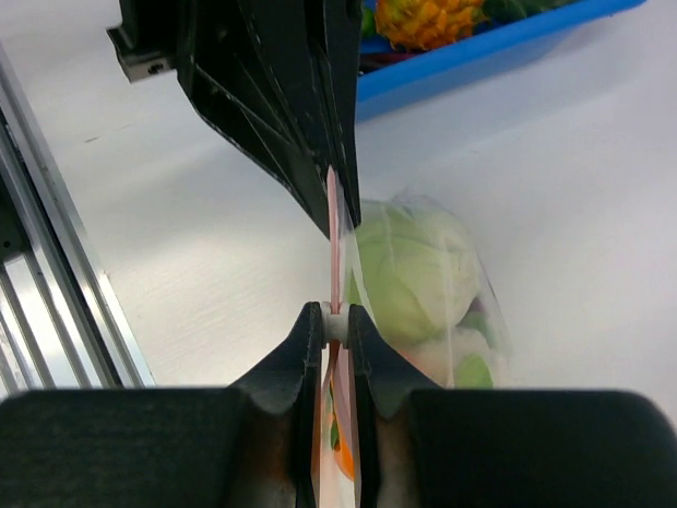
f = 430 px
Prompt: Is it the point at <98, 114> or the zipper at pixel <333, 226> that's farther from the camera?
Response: point at <98, 114>

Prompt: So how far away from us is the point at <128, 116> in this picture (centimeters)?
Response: 43.8

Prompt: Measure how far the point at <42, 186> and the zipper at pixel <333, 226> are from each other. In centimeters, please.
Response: 40.9

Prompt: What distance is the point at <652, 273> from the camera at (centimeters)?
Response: 44.0

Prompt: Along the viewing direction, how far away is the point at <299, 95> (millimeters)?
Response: 134

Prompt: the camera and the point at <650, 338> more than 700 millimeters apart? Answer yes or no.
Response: No.

